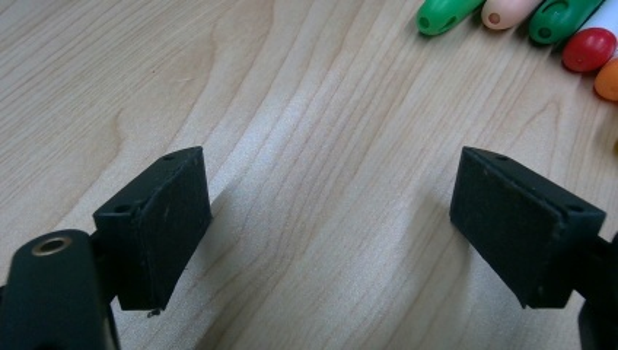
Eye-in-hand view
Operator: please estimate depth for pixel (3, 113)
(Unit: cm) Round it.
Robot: 12 centimeters
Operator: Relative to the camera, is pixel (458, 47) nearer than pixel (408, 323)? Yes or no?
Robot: No
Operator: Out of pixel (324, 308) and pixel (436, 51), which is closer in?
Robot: Pixel (324, 308)
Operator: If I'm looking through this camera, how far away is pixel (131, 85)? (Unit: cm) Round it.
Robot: 12 centimeters
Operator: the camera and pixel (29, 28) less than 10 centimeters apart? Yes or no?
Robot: No
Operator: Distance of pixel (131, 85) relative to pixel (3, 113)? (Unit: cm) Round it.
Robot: 5 centimeters
